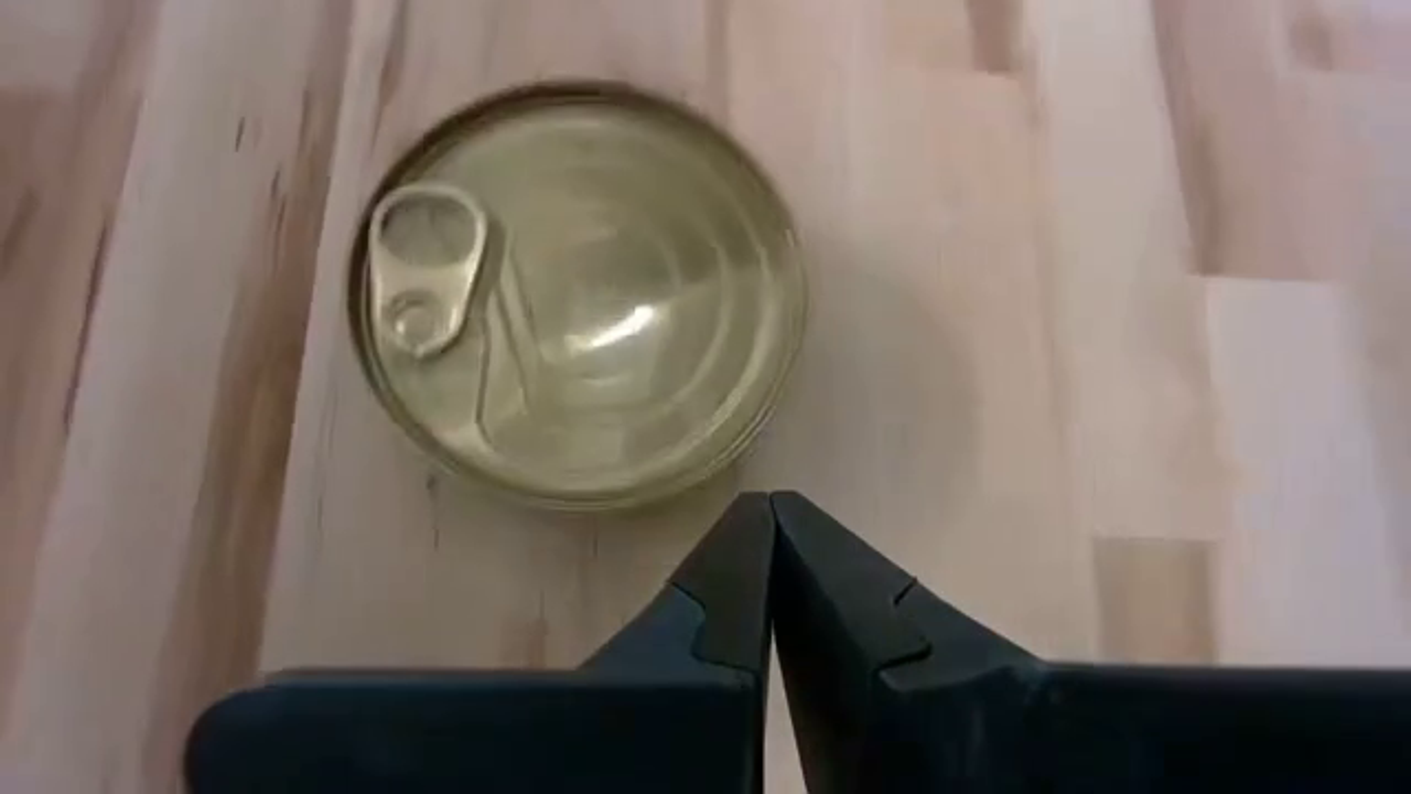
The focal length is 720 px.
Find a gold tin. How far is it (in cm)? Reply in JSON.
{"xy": [580, 294], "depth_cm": 13.6}
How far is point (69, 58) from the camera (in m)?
0.167
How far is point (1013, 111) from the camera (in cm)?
19.5
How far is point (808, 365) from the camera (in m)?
0.171
